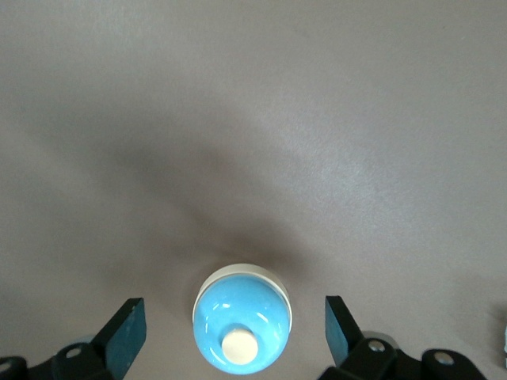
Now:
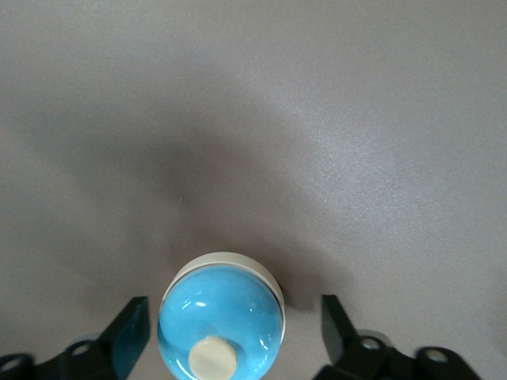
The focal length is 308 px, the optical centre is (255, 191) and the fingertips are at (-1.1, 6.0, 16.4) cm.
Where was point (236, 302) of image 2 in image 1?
[254, 303]
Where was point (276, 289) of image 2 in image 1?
[283, 291]
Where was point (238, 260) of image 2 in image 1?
[254, 270]
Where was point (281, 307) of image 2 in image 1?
[288, 306]
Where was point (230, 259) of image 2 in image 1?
[248, 269]
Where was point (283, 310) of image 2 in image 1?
[289, 308]
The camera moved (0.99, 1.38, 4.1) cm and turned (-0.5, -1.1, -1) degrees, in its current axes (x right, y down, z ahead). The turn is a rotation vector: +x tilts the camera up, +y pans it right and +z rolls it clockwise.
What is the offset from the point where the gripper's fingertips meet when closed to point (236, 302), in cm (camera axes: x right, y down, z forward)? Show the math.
In image 1: (254, 303)
Lens distortion: small
With the camera's turn undone = (254, 303) rotated by (0.5, 1.1, 1) degrees = (258, 300)
Shift in x = 258 - 236 = 22 px
Pixels from centre = 258 - 255 = 3 px
Depth = (focal length * move right - pixels from centre * move ahead) / shift = (308 * 0.99 - 3 * 4.1) / 22 = (304.92 - 12.3) / 22 = 292.62 / 22 = 13.3 cm
Right of the camera = (x - centre x) * depth / focal length = (236 - 255) * 13.3 / 308 = -0.8 cm
Down from the camera = (y - centre y) * depth / focal length = (302 - 191) * 13.3 / 308 = 4.8 cm
Offset = (right, down, depth) - fingertips = (-0.8, 4.8, 13.3) - (-1.1, 6.0, 16.4) = (0.3, -1.2, -3.1) cm
Between the fingers? maybe
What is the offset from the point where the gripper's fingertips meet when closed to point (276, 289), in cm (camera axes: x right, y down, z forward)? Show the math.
In image 1: (283, 291)
Lens distortion: small
With the camera's turn undone = (283, 291) rotated by (0.5, 1.1, 1) degrees = (287, 289)
Shift in x = 287 - 276 = 11 px
Pixels from centre = 287 - 255 = 32 px
Depth = (focal length * move right - pixels from centre * move ahead) / shift = (308 * 0.99 - 32 * 4.1) / 11 = (304.92 - 131.2) / 11 = 173.72 / 11 = 15.8 cm
Right of the camera = (x - centre x) * depth / focal length = (276 - 255) * 15.8 / 308 = 1.1 cm
Down from the camera = (y - centre y) * depth / focal length = (289 - 191) * 15.8 / 308 = 5.0 cm
Offset = (right, down, depth) - fingertips = (1.1, 5.0, 15.8) - (-1.1, 6.0, 16.4) = (2.2, -1.0, -0.6) cm
Between the fingers? maybe
